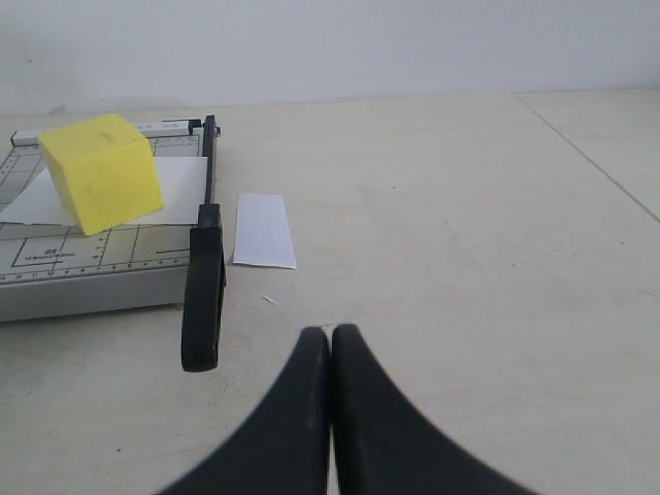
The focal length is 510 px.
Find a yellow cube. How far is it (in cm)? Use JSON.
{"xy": [99, 159], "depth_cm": 35.0}
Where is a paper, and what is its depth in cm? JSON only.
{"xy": [264, 244], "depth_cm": 42.7}
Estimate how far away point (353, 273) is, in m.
0.401
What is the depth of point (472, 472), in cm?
6.2
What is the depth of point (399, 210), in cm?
47.5
